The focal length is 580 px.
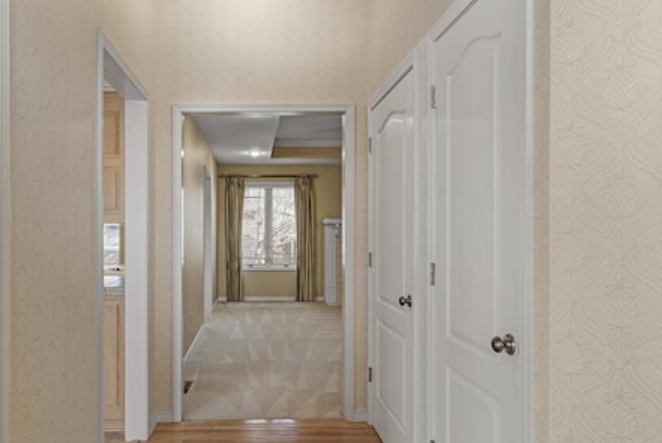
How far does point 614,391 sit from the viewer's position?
1.45 meters

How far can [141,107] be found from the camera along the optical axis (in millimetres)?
3397

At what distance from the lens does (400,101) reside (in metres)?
2.99

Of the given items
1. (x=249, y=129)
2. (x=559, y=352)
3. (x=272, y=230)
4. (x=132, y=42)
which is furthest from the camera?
(x=272, y=230)

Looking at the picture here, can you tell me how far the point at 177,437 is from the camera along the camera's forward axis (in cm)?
334

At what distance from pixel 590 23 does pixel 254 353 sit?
488cm

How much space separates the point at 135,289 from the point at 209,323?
14.9 ft

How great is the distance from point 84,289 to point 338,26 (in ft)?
8.04

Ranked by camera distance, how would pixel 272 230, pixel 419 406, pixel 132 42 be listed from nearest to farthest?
pixel 419 406 < pixel 132 42 < pixel 272 230

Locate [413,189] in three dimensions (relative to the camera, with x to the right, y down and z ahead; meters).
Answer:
(0.37, -0.14, 2.70)

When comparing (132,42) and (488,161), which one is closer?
(488,161)

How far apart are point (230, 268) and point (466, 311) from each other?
830 centimetres

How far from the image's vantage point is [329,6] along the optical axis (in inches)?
150

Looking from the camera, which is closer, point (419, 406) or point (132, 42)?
point (419, 406)

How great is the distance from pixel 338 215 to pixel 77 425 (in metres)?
8.48

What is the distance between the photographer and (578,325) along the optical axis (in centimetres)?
148

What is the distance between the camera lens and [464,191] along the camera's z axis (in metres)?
2.12

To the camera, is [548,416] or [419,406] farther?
[419,406]

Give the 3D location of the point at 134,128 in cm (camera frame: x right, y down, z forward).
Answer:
(-116, -55, 337)

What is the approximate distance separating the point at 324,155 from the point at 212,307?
9.84ft

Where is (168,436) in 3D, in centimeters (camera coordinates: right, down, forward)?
(-97, 129, 336)

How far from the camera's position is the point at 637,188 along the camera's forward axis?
57.1 inches

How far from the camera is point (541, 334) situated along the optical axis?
5.01ft
